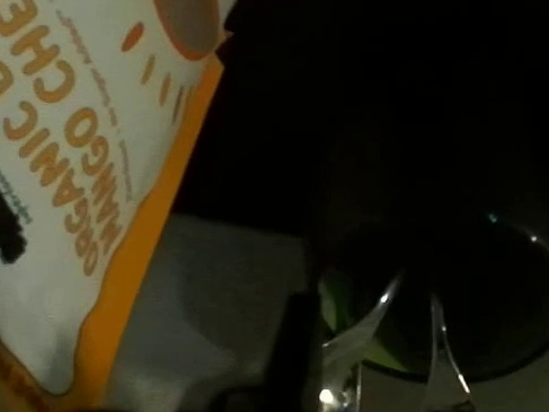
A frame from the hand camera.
For this image, determine the depth of the silver spoon near (x=337, y=403). Roughly is fine.
Answer: 272 millimeters
Pixel (x=35, y=313) or pixel (x=126, y=174): which one is farther away from the camera?
Answer: pixel (x=126, y=174)
How far back from the lens is pixel (x=115, y=177)? Roughly is fine.
Answer: 227 millimeters
